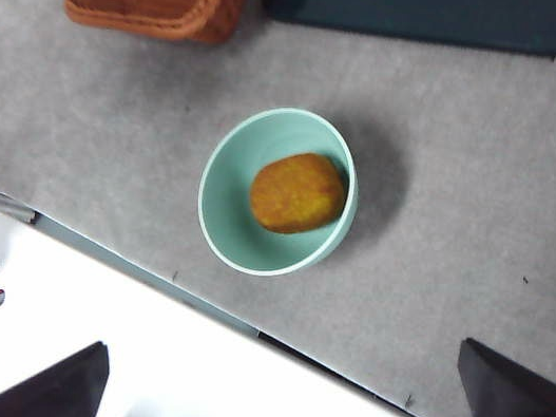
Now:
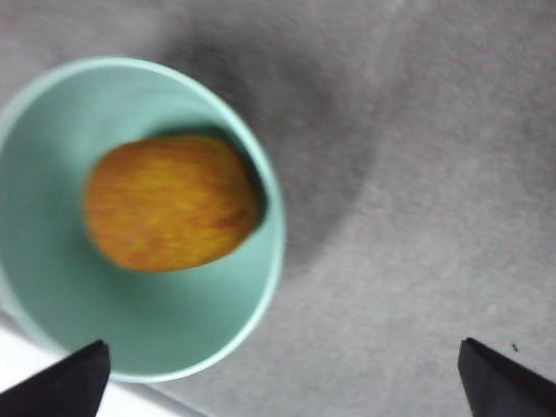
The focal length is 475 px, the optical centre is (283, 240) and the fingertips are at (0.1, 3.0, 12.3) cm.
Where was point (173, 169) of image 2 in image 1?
[300, 162]
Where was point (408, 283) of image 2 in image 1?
[445, 242]
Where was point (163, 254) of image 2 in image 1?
[289, 210]
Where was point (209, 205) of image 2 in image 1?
[317, 179]
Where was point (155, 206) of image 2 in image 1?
[288, 180]
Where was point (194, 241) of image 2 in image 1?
[307, 198]
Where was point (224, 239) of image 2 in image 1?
[324, 199]
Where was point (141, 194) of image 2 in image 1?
[282, 175]
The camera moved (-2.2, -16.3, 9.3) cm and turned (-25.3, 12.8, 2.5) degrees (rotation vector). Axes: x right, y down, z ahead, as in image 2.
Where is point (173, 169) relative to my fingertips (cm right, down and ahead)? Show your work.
Match in image 1: (300, 162)
Lens distortion: small
With the camera's turn undone = (300, 162) rotated by (25.3, -12.8, -2.5) degrees = (174, -92)
Shift in y = -92 - 169 = -261 px
Pixels from centre = -92 - 240 = -332 px
Depth = (focal length · move down - pixels from centre · move ahead) / shift = (475 · (-16.3) - (-332) · 9.3) / (-261) = (-7742.5 - (-3087.6)) / (-261) = -4654.9 / (-261) = 17.8 cm
Right of the camera = (x - centre x) · depth / focal length = (173 - 283) · 17.8 / 475 = -4.1 cm
Down from the camera = (y - centre y) · depth / focal length = (169 - 240) · 17.8 / 475 = -2.7 cm
From the fingertips = (right, down, depth) - fingertips = (-4.1, -2.7, 17.8) - (0.1, 3.0, 12.3) = (-4.2, -5.7, 5.5) cm
Between the fingers? no
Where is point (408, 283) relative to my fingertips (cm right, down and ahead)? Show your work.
Match in image 1: (445, 242)
Lens distortion: small
With the camera's turn undone = (445, 242) rotated by (25.3, -12.8, -2.5) degrees = (337, 18)
Shift in y = 18 - 283 = -265 px
Pixels from centre = 18 - 240 = -222 px
Depth = (focal length · move down - pixels from centre · move ahead) / shift = (475 · (-16.3) - (-222) · 9.3) / (-265) = (-7742.5 - (-2064.6)) / (-265) = -5677.9 / (-265) = 21.4 cm
Right of the camera = (x - centre x) · depth / focal length = (408 - 283) · 21.4 / 475 = 5.6 cm
Down from the camera = (y - centre y) · depth / focal length = (283 - 240) · 21.4 / 475 = 1.9 cm
From the fingertips = (right, down, depth) - fingertips = (5.6, 1.9, 21.4) - (0.1, 3.0, 12.3) = (5.5, -1.1, 9.1) cm
Between the fingers? no
